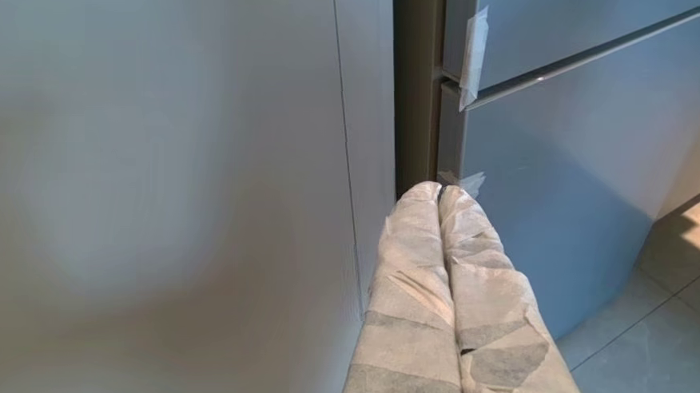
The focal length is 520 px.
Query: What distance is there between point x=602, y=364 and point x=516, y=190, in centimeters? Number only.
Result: 73.2
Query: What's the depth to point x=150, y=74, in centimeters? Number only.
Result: 44.9
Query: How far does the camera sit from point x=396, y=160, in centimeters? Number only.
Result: 71.5
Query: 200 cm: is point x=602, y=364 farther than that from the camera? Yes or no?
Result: No.
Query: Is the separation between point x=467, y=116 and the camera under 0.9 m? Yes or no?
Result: Yes.
